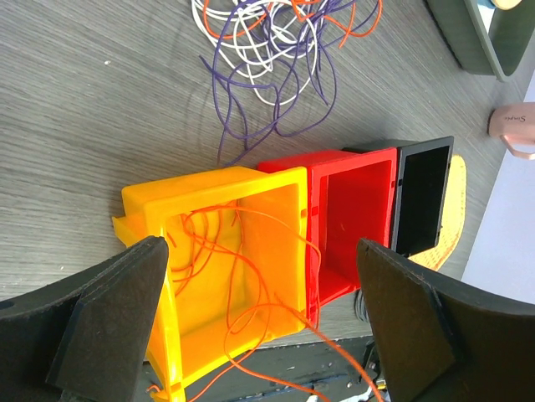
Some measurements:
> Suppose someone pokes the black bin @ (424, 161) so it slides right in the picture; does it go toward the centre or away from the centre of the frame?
Away from the centre.
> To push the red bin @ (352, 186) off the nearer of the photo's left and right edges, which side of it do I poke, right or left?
Left.
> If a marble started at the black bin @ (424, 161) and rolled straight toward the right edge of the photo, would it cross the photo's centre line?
No.
